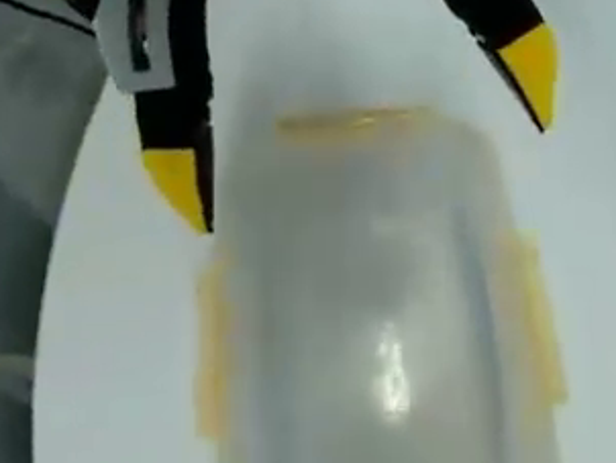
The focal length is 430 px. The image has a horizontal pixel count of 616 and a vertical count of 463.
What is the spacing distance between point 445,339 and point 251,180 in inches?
5.67

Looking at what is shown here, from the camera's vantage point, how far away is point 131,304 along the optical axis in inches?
9.31

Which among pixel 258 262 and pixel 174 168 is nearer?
pixel 174 168

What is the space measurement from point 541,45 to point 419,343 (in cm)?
14.2

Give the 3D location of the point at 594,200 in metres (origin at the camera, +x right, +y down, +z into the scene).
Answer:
(0.164, -0.023, 0.212)

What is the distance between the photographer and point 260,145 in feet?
0.887

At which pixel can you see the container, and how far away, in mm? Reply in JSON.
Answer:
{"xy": [378, 359], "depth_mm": 196}

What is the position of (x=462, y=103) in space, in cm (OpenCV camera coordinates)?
(9.6, -8.6, 26.0)

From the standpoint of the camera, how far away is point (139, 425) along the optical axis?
7.99 inches

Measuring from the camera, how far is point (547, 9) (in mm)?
303

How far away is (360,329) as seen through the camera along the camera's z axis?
8.06 inches

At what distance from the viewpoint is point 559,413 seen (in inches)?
6.51

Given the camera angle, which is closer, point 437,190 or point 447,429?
point 447,429

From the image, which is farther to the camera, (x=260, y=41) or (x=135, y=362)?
(x=260, y=41)

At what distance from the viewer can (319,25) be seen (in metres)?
0.323

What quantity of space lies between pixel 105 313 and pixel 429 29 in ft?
0.983

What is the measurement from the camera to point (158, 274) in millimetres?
242

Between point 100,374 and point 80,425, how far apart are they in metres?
0.034
